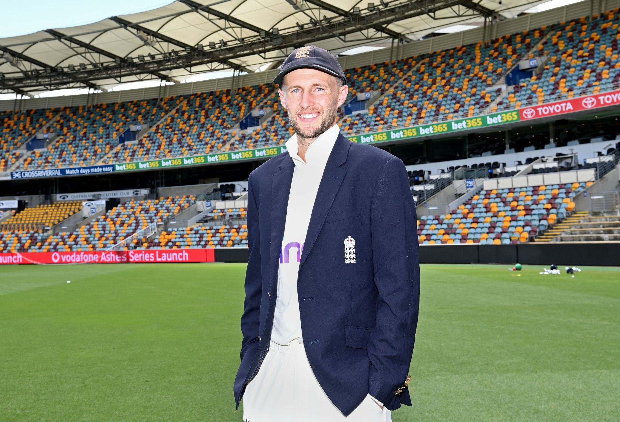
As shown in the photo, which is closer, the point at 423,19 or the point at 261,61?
the point at 423,19

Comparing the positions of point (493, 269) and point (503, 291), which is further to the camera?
point (493, 269)

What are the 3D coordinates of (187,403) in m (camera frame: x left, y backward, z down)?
(1.12, -4.95, 1.76)

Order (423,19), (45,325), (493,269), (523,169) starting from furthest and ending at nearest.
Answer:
(423,19)
(523,169)
(493,269)
(45,325)

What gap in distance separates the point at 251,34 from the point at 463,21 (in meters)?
14.1

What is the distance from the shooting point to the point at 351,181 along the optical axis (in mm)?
2123

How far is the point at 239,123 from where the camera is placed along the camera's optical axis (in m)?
41.1

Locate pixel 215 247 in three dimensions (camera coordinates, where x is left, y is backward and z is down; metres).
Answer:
(5.52, -31.86, 2.12)

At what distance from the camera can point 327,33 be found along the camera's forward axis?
33.7 m

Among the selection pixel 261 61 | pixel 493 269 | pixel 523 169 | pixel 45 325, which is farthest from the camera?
pixel 261 61

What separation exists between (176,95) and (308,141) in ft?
153

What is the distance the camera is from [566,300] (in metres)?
10.9

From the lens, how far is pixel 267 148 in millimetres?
35812

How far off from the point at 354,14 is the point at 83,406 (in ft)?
100

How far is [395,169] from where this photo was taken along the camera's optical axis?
2.07m

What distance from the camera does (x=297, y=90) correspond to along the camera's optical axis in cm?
229

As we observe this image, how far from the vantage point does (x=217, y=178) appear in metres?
41.4

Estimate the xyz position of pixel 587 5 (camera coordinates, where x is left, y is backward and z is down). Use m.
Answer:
(-16.65, -32.59, -12.35)

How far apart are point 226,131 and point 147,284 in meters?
25.2

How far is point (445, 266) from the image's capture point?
72.0 feet

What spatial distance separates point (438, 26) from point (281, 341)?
37.0 m

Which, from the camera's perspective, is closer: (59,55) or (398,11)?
(398,11)

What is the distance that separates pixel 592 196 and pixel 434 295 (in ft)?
50.9
